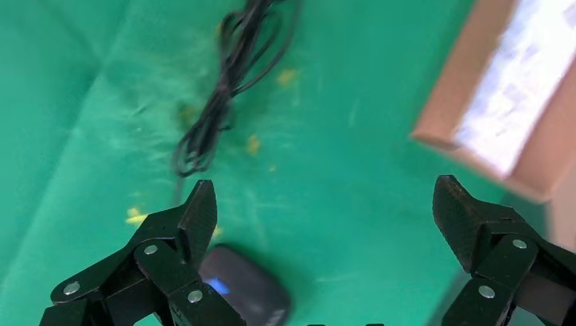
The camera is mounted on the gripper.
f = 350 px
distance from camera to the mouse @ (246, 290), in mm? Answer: About 308 millimeters.
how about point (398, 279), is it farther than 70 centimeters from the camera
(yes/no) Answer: No.
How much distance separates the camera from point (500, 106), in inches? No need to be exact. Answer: About 14 inches.
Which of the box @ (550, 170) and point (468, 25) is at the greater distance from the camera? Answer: The box @ (550, 170).
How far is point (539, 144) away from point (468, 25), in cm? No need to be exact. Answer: About 18 centimeters.
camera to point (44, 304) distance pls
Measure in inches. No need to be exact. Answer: About 10 inches.
